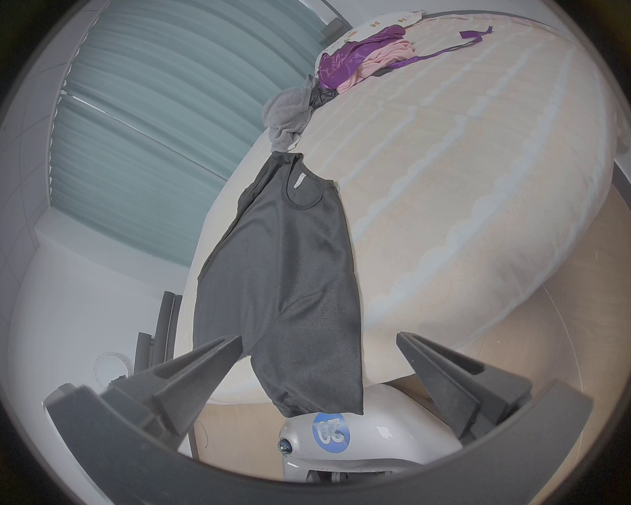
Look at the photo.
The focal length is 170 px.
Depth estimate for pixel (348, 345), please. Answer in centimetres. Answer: 12.9 centimetres.
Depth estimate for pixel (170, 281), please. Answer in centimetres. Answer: 194.1 centimetres.
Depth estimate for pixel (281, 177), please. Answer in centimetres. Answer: 36.3 centimetres.
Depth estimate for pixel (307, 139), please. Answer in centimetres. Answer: 37.4 centimetres.
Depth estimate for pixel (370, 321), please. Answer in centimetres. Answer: 13.1 centimetres.
